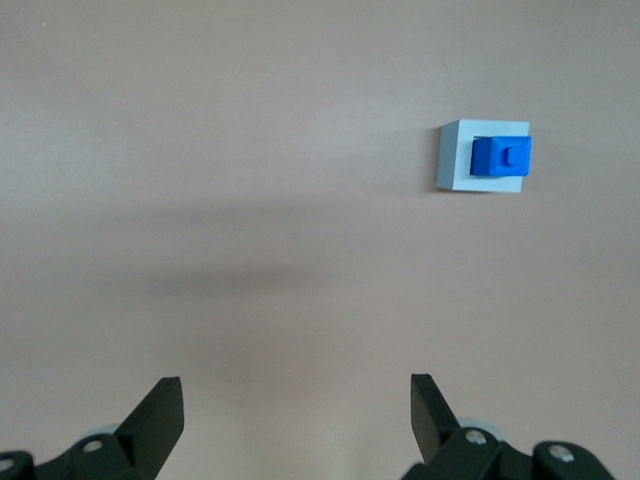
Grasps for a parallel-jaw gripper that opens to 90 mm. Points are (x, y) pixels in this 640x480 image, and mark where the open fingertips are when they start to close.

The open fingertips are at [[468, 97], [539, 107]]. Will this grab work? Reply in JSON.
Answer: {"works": false, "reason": "misses"}

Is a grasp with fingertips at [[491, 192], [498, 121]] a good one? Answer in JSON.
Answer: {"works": true}

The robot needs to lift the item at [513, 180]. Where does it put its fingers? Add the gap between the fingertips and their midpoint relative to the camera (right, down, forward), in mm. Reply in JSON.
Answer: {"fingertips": [[494, 193], [502, 119]], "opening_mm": 90, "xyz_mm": [214, -103, 472]}

